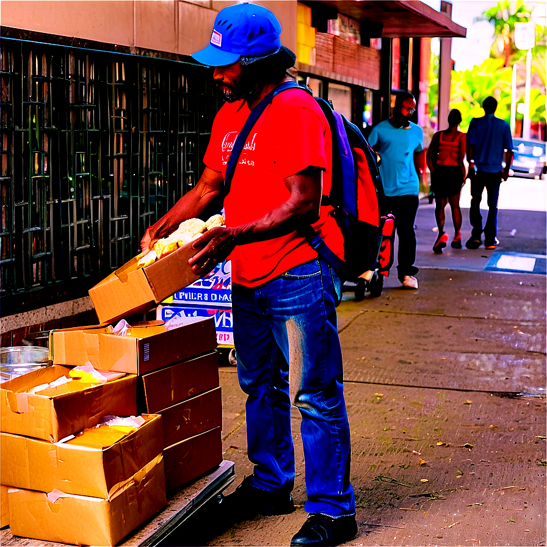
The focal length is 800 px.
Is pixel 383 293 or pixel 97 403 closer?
pixel 97 403

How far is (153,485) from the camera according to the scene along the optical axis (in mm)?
3039

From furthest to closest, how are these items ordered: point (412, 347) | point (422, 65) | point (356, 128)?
point (422, 65)
point (412, 347)
point (356, 128)

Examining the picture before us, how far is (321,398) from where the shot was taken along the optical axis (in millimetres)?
3234

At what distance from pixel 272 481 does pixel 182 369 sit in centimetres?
70

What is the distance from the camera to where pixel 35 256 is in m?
4.84

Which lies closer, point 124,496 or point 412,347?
point 124,496

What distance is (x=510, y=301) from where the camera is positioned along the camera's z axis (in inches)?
330

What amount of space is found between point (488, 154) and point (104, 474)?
32.6ft

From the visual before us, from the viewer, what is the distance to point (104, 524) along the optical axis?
2787 millimetres

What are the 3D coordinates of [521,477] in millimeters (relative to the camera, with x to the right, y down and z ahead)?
(1262, 1038, 4094)

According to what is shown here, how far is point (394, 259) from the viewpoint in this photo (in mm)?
10977

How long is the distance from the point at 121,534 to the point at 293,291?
1.10 metres

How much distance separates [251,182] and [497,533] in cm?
186

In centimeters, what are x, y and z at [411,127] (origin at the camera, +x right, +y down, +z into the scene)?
(151, -159, 878)

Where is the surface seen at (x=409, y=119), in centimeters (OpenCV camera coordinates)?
(148, -167, 873)

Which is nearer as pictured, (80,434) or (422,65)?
(80,434)

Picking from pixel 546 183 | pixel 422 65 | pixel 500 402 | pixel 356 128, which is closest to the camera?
pixel 356 128

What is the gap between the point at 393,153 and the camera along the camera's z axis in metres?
8.55

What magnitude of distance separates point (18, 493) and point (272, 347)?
3.80ft

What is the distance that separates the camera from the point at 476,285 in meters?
9.15

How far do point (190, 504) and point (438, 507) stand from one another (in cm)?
122

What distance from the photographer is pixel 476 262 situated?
10.7 m
